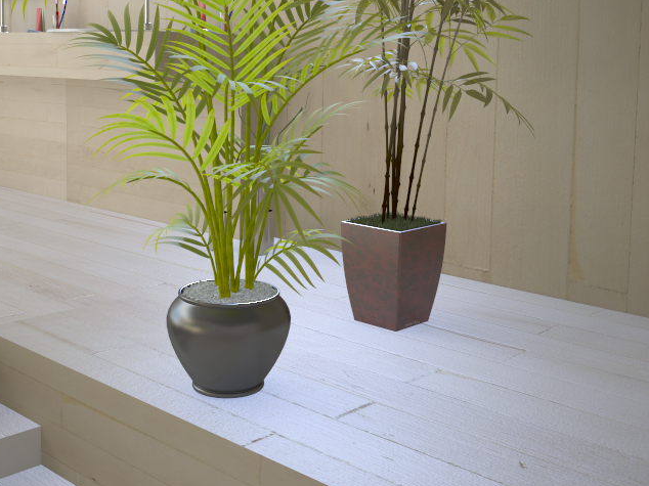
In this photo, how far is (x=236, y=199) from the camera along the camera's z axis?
343cm

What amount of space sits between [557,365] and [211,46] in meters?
1.09

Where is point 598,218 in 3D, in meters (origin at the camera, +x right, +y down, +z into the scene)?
(0.78, -0.07, 2.60)

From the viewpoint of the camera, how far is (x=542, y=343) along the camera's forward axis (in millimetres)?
2298

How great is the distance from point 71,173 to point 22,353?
2141 mm

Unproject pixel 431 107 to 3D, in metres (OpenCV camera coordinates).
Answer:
(0.35, -0.44, 2.93)

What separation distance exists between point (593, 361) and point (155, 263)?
1497 mm

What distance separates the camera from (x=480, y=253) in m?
2.88

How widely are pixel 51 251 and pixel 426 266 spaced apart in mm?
1473

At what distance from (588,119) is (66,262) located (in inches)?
68.1

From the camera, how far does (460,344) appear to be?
2.27 metres

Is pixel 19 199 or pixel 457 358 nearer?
pixel 457 358

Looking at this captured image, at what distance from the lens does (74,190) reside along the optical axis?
419 cm

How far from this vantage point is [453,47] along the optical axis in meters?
2.52

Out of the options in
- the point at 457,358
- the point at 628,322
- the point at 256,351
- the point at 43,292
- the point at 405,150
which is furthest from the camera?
the point at 405,150

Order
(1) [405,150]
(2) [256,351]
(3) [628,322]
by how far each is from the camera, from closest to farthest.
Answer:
(2) [256,351] < (3) [628,322] < (1) [405,150]

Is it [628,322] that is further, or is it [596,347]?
[628,322]

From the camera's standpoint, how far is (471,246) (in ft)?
9.53

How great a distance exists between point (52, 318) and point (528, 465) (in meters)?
1.34

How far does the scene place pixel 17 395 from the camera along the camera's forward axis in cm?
223

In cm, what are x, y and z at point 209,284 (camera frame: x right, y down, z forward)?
(-24, 9, 194)

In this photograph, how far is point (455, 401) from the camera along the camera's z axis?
191 cm

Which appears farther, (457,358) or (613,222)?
(613,222)
